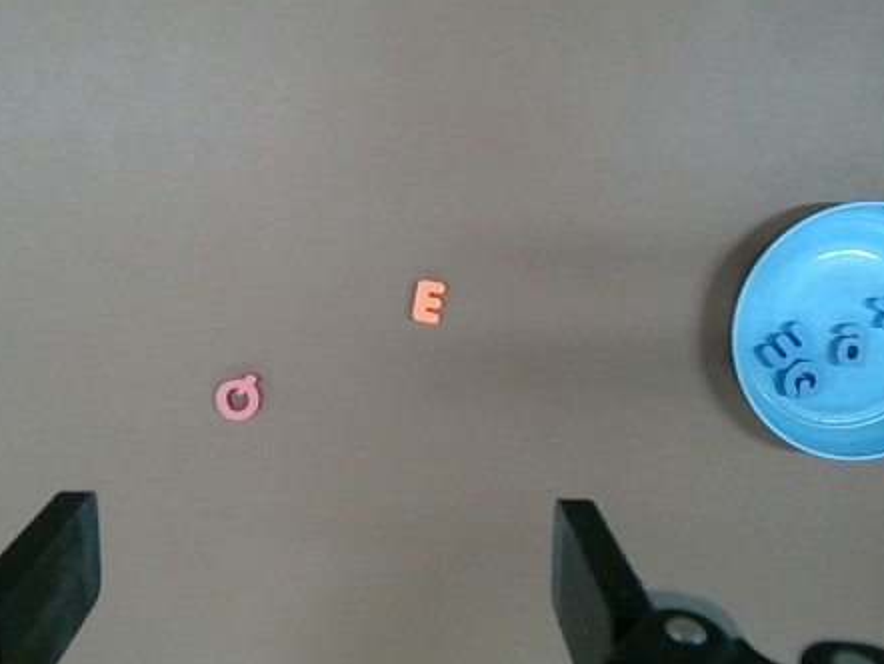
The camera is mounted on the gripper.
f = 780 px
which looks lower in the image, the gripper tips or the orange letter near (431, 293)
The gripper tips.
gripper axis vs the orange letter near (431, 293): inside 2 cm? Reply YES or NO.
NO.
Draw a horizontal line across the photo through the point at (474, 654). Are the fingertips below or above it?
Above.
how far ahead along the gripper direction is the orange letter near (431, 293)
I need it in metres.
Roughly 0.422 m.
